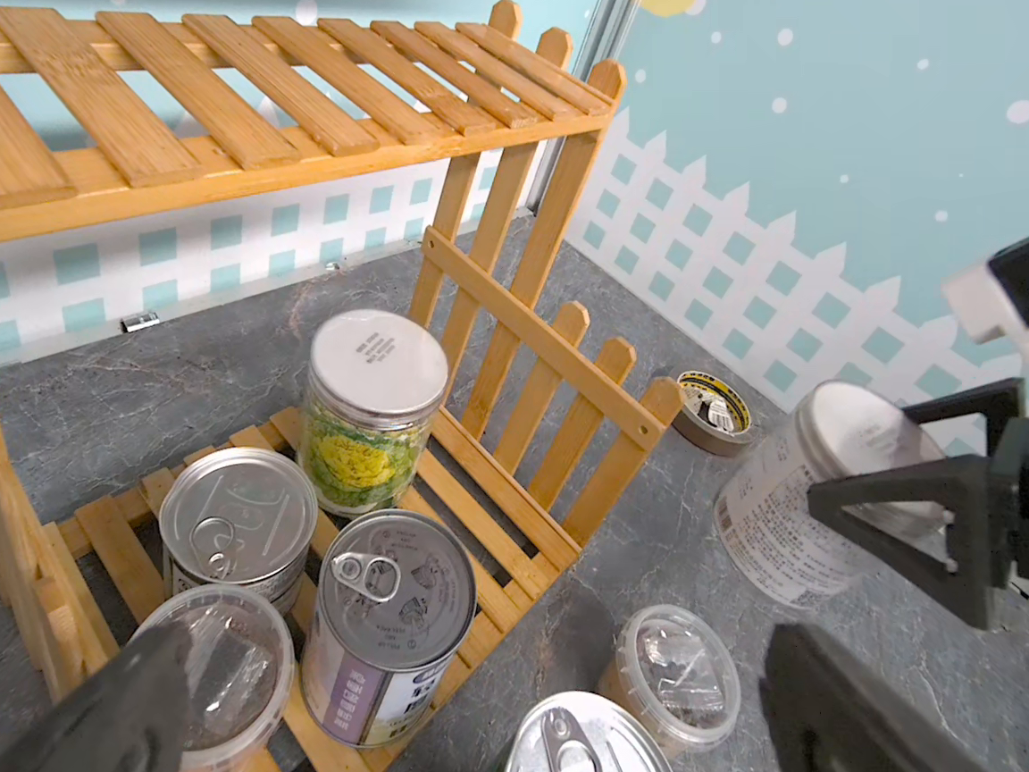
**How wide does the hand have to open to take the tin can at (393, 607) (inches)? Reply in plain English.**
The width across the tin can at (393, 607) works out to 2.6 in.

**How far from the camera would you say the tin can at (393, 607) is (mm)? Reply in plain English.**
The distance from the camera to the tin can at (393, 607) is 274 mm.

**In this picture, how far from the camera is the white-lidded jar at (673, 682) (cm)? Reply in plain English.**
Relative to the camera, the white-lidded jar at (673, 682) sits at a depth of 33.3 cm.

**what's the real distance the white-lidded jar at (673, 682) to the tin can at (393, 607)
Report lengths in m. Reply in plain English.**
Taking depth into account, the white-lidded jar at (673, 682) and the tin can at (393, 607) are 0.171 m apart.

